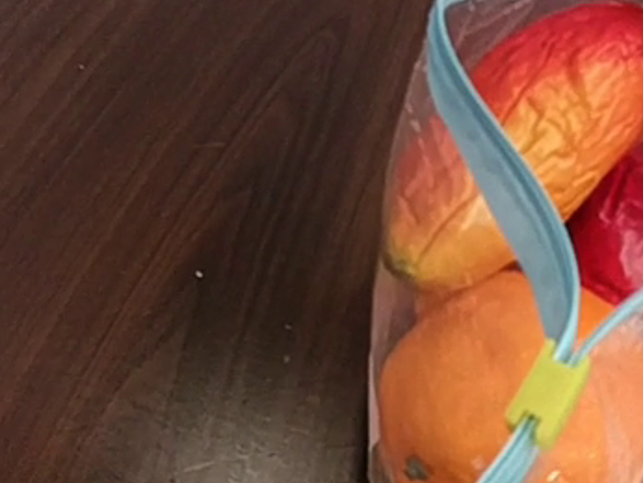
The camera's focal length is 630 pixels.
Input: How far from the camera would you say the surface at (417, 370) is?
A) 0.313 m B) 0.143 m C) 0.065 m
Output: B
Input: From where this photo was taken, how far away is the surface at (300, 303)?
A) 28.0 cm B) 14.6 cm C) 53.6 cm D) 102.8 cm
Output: A
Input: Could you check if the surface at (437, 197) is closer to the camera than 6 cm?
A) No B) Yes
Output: A
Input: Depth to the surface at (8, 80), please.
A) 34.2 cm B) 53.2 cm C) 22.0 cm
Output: A
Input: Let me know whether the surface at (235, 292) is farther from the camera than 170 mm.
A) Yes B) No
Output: A
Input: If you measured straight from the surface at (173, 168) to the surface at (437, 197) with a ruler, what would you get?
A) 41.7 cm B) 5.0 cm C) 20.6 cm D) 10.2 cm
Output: C
